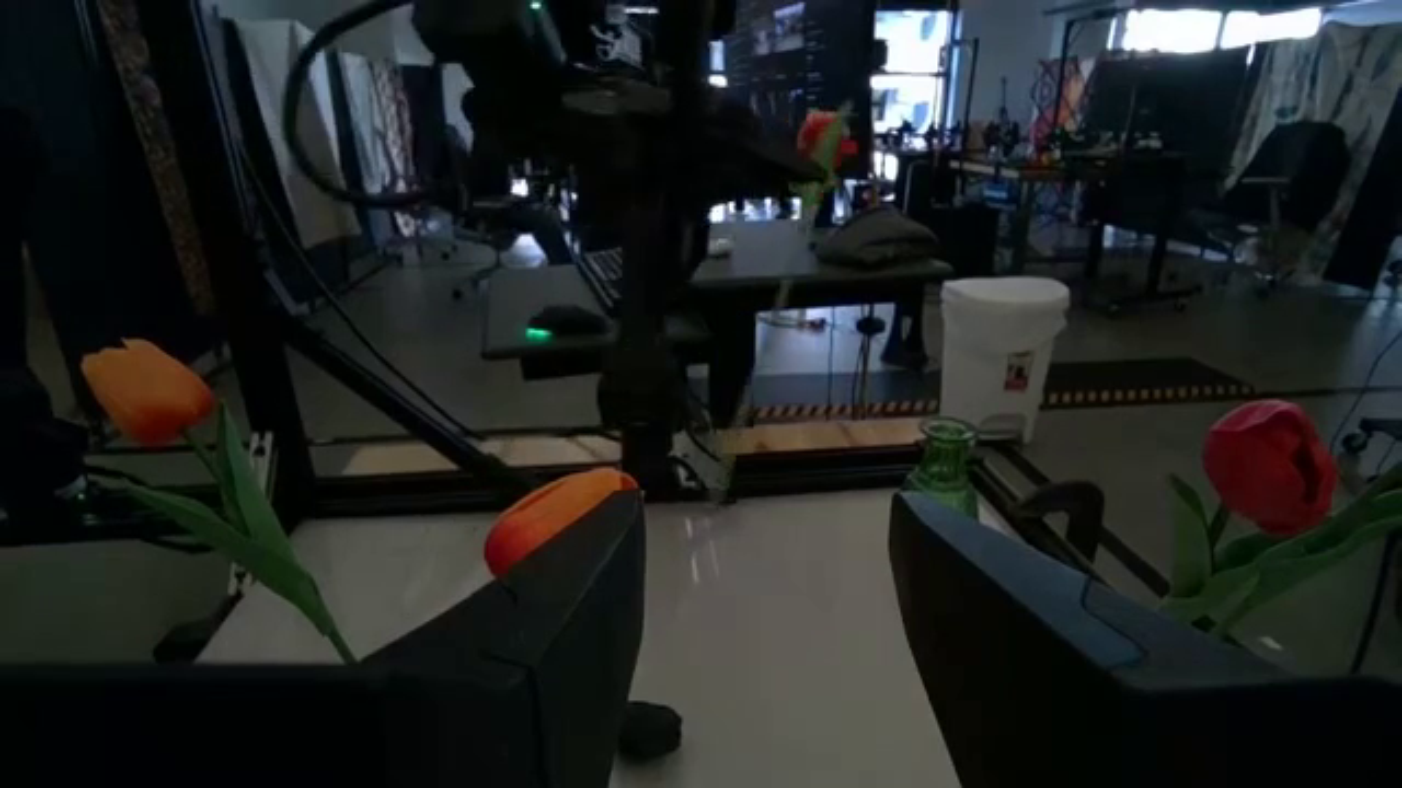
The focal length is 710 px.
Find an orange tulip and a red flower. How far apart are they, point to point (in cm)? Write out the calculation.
Orange tulip: at (154, 395), depth ≈ 29.0 cm
Red flower: at (1267, 460), depth ≈ 20.8 cm
Gap in the image plane ≈ 39.3 cm
Depth gap = 29.0 − 20.8 = 8.2 cm
Straight-line distance = √(gap in the image plane² + depth gap²) = √(39.3² + 8.2²) = 40.1 cm
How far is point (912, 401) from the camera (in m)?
3.052
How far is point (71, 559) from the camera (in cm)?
68.6
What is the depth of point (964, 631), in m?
0.082
